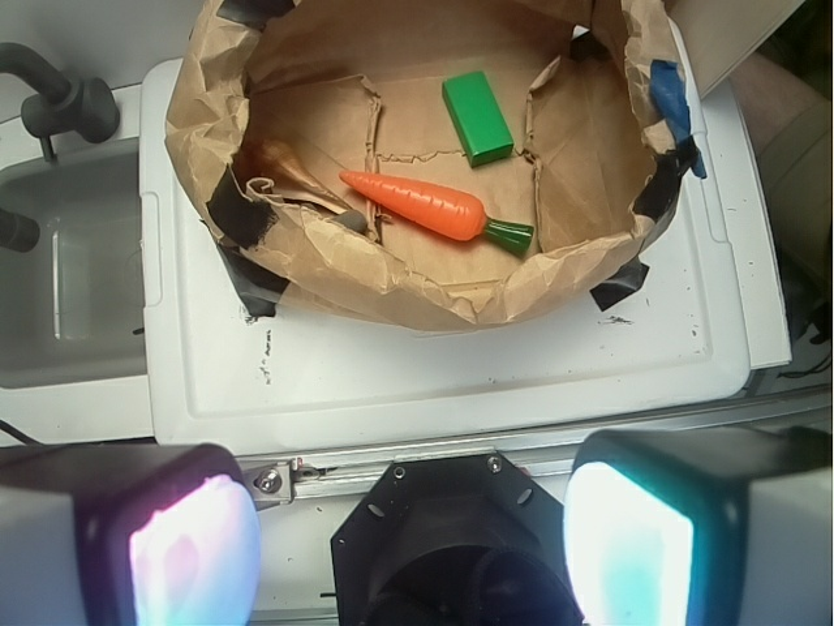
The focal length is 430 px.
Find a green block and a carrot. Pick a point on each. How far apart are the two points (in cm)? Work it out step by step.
Green block: at (474, 116), depth ≈ 28.6 cm
Carrot: at (430, 208), depth ≈ 27.2 cm
Offset across the image ≈ 7.3 cm
Depth offset = 28.6 − 27.2 = 1.4 cm
Distance = √(offset across the image² + depth offset²) = √(7.3² + 1.4²) = 7.4 cm
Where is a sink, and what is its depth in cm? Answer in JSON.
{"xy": [65, 287], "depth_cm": 32.8}
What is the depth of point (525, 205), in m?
0.290
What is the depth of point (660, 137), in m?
0.174
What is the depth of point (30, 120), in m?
0.304
